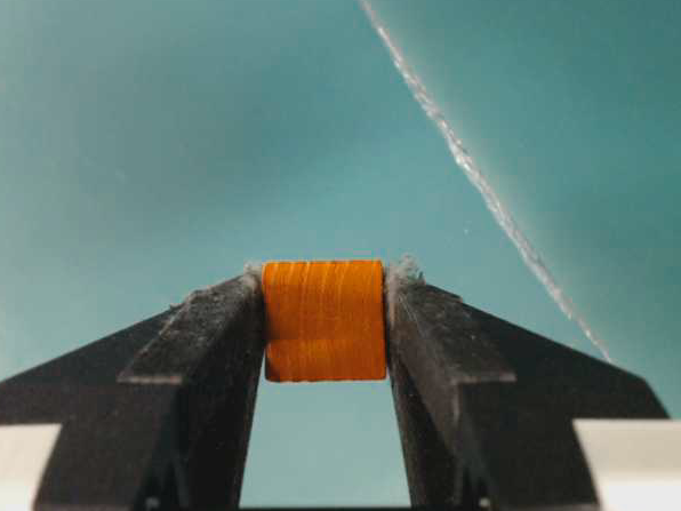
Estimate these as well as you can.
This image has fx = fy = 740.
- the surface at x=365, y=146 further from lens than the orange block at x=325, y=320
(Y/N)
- Y
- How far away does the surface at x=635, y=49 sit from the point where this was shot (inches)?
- 11.9 inches
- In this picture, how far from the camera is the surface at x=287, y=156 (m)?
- 0.299 meters
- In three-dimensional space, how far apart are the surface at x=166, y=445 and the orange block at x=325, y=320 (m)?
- 0.058 meters
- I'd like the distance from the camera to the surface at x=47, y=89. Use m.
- 0.297 meters
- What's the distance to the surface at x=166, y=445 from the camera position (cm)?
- 8.3 centimeters
